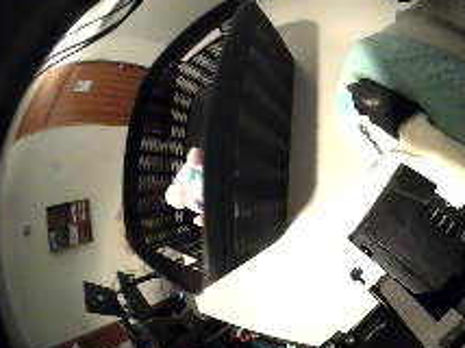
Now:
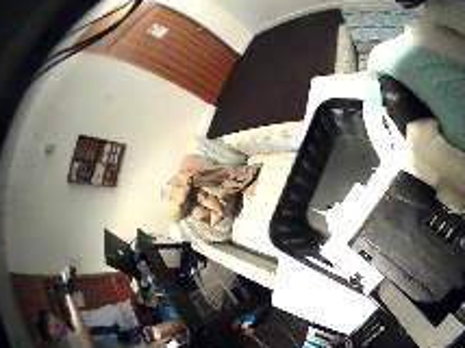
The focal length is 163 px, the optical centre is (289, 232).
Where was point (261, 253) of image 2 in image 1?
hidden
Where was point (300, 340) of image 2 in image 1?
hidden
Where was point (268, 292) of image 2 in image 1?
hidden
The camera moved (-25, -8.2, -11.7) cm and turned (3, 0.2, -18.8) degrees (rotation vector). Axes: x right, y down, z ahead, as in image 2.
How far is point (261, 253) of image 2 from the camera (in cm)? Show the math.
Same point in image 1: hidden, so can't triangulate
Estimated depth ≈ 94.0 cm
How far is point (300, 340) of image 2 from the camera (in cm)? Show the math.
Same point in image 1: hidden, so can't triangulate
Estimated depth ≈ 114.2 cm
